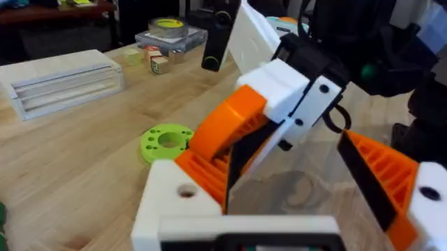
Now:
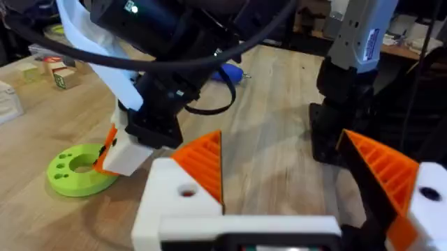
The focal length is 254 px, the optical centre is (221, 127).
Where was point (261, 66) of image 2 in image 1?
hidden
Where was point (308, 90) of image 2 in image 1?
[395, 109]
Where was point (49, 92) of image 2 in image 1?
[145, 75]
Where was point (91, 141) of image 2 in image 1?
[174, 122]
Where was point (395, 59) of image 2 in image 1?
out of view
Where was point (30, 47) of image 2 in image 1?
[136, 36]
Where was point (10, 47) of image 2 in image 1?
[116, 35]
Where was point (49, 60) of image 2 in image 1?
[149, 48]
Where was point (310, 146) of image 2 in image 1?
hidden
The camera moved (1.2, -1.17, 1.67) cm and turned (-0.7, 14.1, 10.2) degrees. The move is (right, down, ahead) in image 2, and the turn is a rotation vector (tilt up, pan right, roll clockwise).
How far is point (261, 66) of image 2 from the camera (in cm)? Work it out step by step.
Match in image 1: hidden, so can't triangulate
Estimated depth ≈ 76.3 cm
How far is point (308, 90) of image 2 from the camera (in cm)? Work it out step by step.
Match in image 1: (395, 109)
Lens distortion: small
Without the rotation = (395, 109) rotated by (0.7, -14.1, -10.2) degrees = (310, 86)
Parallax in y = 86 − 90 = -4 px, too small to triangulate
Estimated depth ≈ 66.4 cm
